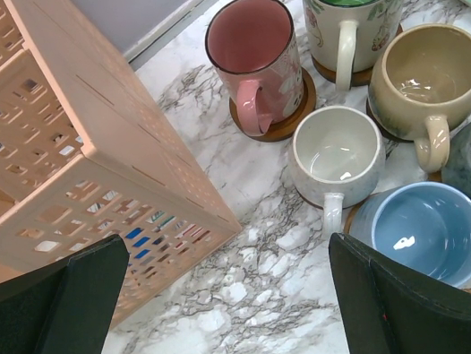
the pink cup @ (252, 49) longest dimension: 0.135 meters.
the peach lattice organiser @ (78, 125) camera depth: 0.167 meters.
the pink cup @ (252, 49) - width: 0.076 meters.
Euclidean distance the peach lattice organiser @ (78, 125) to the pink cup @ (252, 49): 0.257 meters.
